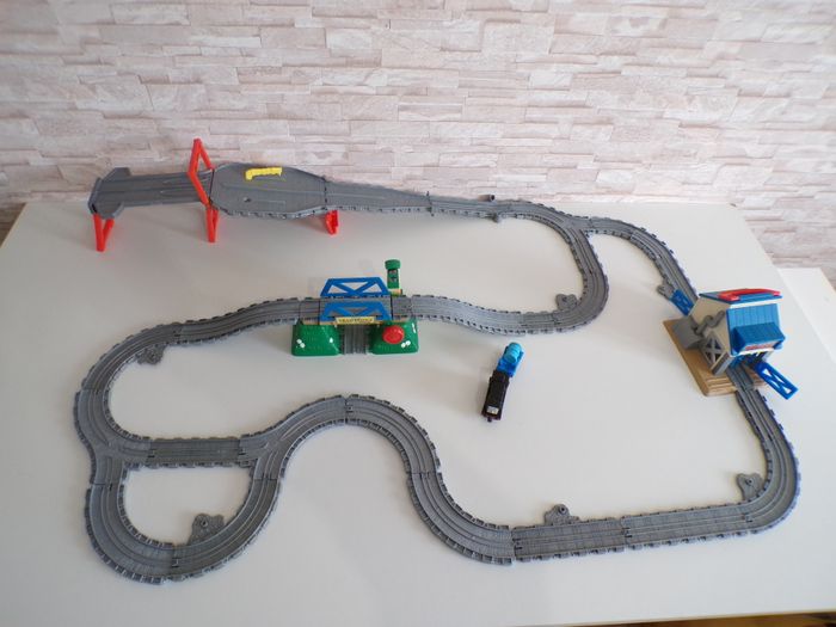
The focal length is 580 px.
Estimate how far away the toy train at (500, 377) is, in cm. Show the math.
Edge pixels: (517, 342), (488, 421)
True span ≈ 13.2 cm
Span in pixels = √((517 - 488)² + (421 - 342)²) = 84 px
Distance from the camera = focal length × true span / span in pixels = 580 × 13.2 / 84 = 91.1 cm
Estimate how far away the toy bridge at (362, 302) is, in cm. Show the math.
Edge pixels: (292, 329), (417, 329)
True span ≈ 20.1 cm
Span in pixels = 417 - 292 = 125 px
Distance from the camera = focal length × true span / span in pixels = 580 × 20.1 / 125 = 93.3 cm
